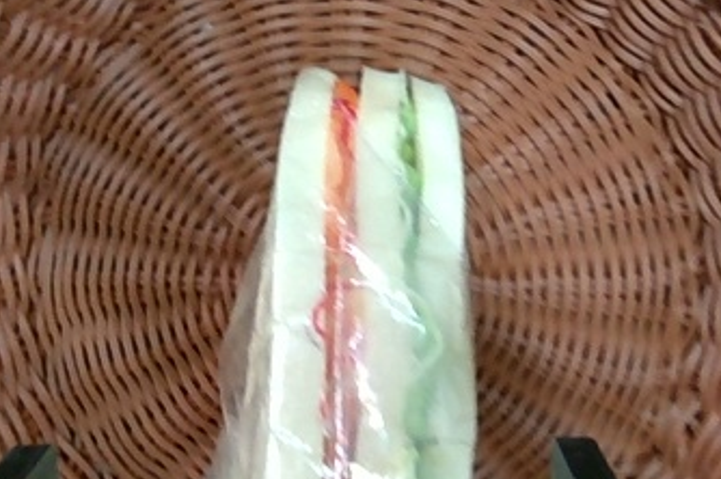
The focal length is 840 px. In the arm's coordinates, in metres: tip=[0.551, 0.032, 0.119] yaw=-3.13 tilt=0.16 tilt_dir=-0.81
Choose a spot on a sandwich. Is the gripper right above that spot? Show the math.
Sandwich: pixel (357, 348)
Where the gripper would land: (318, 377)
Gap right in the image ≈ 0.007 m
Gap up in the image ≈ 0.005 m
Image right, in the arm's axes = (cos(yaw), sin(yaw)) = (cos(-3.13), sin(-3.13)) = (-1.000, -0.012)
Image up, in the arm's axes = (-sin(yaw), cos(yaw)) = (0.012, -1.000)
Move = gap right * image right + gap up * image up = 0.007 * (-1.000, -0.012) + 0.005 * (0.012, -1.000) = (-0.007, -0.005) m
Goal = tip + move = (0.551, 0.032) + (-0.007, -0.005) = (0.544, 0.027) m
Length of the move = sqrt((-0.007)^2 + (-0.005)^2) = 0.009 m
Lined up (within 0.02 m)? 0.009 < 0.02, so yes
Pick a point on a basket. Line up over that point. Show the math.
Basket: pixel (55, 156)
Where the gripper would land: (318, 377)
Gap right in the image ≈ -0.104 m
Gap up in the image ≈ 0.044 m
Image right, in the arm's axes = (cos(yaw), sin(yaw)) = (cos(-3.13), sin(-3.13)) = (-1.000, -0.012)
Image up, in the arm's axes = (-sin(yaw), cos(yaw)) = (0.012, -1.000)
Move = gap right * image right + gap up * image up = -0.104 * (-1.000, -0.012) + 0.044 * (0.012, -1.000) = (0.105, -0.043) m
Goal = tip + move = (0.551, 0.032) + (0.105, -0.043) = (0.656, -0.011) m
Length of the move = sqrt(0.105^2 + (-0.043)^2) = 0.113 m
Already lined up (within 0.02 m)? 0.113 >= 0.02, so no
